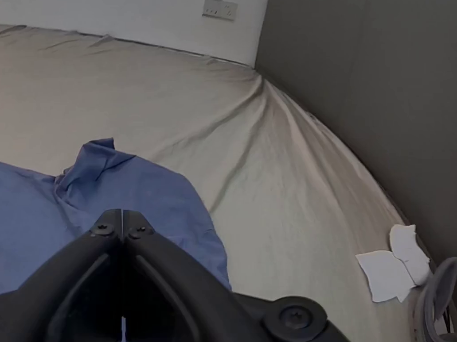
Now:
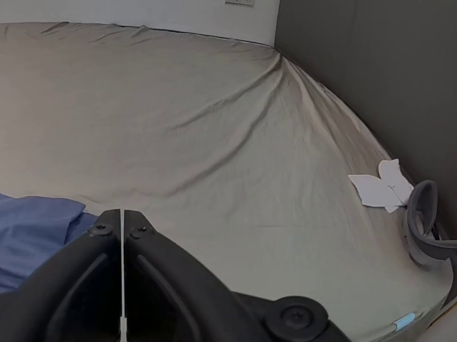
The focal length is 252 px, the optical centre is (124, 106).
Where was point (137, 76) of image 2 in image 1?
[79, 96]
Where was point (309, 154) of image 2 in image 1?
[305, 225]
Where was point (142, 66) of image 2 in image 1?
[91, 82]
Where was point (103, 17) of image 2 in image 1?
[65, 22]
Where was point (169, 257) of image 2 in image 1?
on the gripper
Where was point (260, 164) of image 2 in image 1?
[234, 251]
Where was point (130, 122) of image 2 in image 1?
[45, 167]
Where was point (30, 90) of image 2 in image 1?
out of view
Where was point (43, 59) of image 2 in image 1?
out of view
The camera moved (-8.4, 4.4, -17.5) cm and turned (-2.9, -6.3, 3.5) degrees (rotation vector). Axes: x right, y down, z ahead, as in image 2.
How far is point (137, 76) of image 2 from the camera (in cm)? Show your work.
Match in image 1: (79, 96)
Lens distortion: small
With the camera's turn undone = (79, 96) rotated by (2.9, 6.3, -3.5) degrees = (106, 85)
Parallax in x = 106 - 137 = -31 px
Pixels from centre = 106 - 124 = -18 px
Depth = (focal length · move right - pixels from centre · move ahead) / parallax = (252 · (-8.4) - (-18) · (-17.5)) / (-31) = (-2116.8 - 315) / (-31) = -2431.8 / (-31) = 78.4 cm
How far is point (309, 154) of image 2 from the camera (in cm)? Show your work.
Match in image 1: (305, 225)
Lens distortion: too large to triangulate
Depth ≈ 43.5 cm
